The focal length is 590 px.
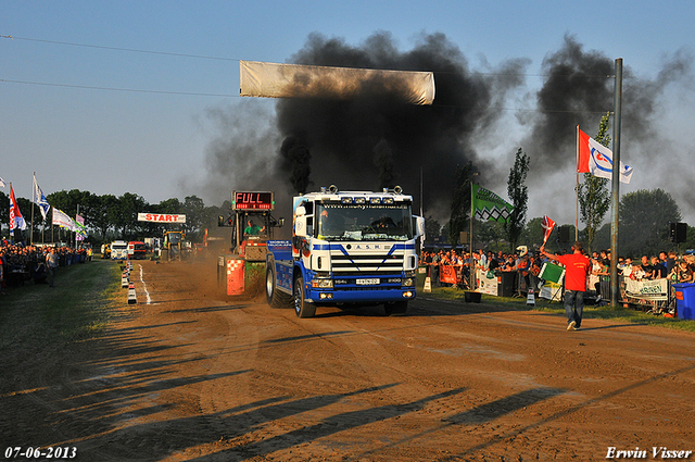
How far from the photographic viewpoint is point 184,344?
10844 mm

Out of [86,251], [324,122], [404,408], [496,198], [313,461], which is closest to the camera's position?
[313,461]

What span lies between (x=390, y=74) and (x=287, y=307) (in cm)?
1518

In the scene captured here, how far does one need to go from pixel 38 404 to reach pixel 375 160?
126ft

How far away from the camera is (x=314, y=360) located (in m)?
9.21

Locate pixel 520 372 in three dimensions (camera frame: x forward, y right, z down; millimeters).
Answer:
(8250, 2437, 1986)

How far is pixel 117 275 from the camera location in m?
37.0

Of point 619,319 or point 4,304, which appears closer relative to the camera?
point 619,319

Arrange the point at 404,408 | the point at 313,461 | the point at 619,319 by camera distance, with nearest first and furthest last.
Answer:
the point at 313,461, the point at 404,408, the point at 619,319

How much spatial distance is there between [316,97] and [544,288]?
13.7m

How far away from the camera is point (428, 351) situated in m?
9.94

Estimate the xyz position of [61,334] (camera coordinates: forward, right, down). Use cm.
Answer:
(1222, -596, 215)

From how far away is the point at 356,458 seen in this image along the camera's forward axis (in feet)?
16.0

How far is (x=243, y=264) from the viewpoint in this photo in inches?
738

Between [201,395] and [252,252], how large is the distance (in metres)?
11.9

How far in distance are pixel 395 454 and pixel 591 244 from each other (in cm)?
3425

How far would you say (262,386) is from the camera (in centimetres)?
748

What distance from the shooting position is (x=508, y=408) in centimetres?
640

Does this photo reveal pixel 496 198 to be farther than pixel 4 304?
Yes

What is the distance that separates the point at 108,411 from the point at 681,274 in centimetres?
1504

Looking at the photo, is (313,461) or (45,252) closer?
(313,461)

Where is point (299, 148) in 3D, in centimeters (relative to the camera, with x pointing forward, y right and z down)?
(3862, -318, -544)

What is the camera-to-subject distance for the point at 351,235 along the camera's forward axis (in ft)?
44.6
